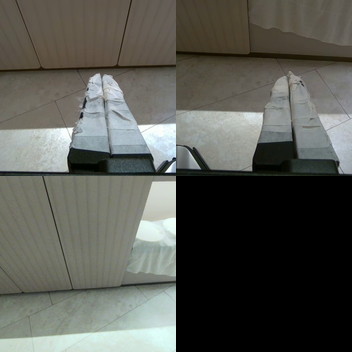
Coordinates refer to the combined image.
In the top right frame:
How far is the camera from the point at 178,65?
0.921 metres

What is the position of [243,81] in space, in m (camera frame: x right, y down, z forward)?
(-0.113, -0.038, 0.876)

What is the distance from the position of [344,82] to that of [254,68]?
0.538 m

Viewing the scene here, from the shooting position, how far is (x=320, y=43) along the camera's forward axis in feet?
2.759

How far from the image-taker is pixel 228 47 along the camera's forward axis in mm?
885

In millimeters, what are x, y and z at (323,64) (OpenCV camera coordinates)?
(376, -150, 962)

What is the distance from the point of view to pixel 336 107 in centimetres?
80.4

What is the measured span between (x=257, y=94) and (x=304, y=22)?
423mm

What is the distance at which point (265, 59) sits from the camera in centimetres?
96.4

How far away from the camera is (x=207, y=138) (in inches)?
27.82

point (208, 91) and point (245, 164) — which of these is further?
point (208, 91)

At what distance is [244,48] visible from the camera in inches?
34.66

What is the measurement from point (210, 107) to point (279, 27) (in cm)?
51.3

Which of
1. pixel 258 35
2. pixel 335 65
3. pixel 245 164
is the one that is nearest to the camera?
pixel 245 164

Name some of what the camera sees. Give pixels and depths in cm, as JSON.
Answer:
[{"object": "hanging cloth", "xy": [338, 22], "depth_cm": 71.2}]

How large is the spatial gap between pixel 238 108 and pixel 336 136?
0.495 metres

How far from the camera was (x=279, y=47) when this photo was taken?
0.885 m

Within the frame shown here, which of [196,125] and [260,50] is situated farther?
[260,50]
